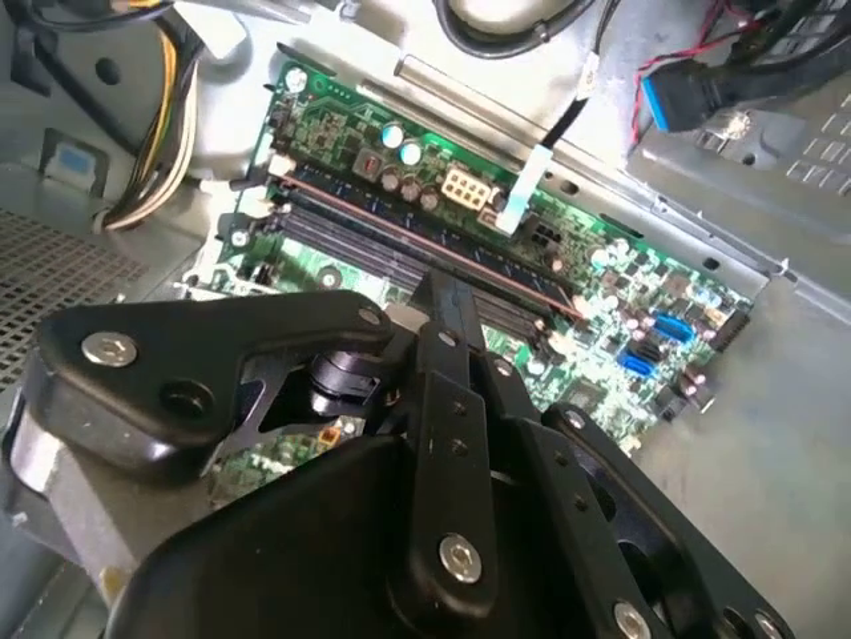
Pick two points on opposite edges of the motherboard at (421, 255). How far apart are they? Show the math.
Actual size ~ 24.0 cm
Endpoints: (260, 183), (712, 387)
Size in pixels = sqrt((712 - 260)**2 + (387 - 183)**2) = 496 px
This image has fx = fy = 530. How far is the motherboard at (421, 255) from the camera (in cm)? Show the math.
Distance = focal length * actual size / size in pixels = 530 * 24.0 / 496 = 25.6 cm
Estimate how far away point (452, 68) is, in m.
0.219
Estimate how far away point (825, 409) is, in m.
0.210
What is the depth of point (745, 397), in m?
0.247
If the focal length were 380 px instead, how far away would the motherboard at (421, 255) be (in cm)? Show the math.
Distance = focal length * actual size / size in pixels = 380 * 24.0 / 496 = 18.4 cm
